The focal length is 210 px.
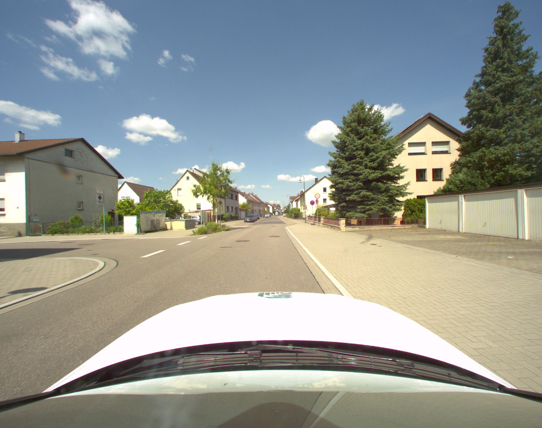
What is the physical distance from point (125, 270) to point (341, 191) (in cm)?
1570

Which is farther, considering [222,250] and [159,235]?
[159,235]

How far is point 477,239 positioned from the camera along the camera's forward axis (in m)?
9.19

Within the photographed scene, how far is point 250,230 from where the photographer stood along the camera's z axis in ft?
66.9

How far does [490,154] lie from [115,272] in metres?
22.5

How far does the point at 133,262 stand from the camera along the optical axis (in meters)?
7.44

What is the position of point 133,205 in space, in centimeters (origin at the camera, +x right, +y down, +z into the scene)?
(-1258, -79, 1935)

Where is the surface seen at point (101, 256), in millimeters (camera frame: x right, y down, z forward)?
(-7146, 1760, 8932)

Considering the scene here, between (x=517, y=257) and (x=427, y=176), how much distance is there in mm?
19010

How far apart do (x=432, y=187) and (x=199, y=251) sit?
2378 centimetres

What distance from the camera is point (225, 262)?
6.70 m

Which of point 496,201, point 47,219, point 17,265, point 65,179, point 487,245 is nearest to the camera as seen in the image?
point 17,265

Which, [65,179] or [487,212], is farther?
[65,179]

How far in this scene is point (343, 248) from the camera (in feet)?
28.3

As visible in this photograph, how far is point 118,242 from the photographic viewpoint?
13.8 meters

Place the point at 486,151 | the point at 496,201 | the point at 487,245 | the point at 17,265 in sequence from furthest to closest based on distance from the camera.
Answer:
the point at 486,151 > the point at 496,201 > the point at 487,245 > the point at 17,265

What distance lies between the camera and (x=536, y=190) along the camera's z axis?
8504 millimetres

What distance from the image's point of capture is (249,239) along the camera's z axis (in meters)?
12.8

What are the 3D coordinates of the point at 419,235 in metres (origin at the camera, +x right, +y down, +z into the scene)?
(8.18, 1.16, 11.50)

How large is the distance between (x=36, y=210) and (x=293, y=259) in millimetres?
25644

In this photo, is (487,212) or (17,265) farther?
(487,212)

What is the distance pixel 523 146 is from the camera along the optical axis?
43.4 ft

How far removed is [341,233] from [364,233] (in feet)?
5.00
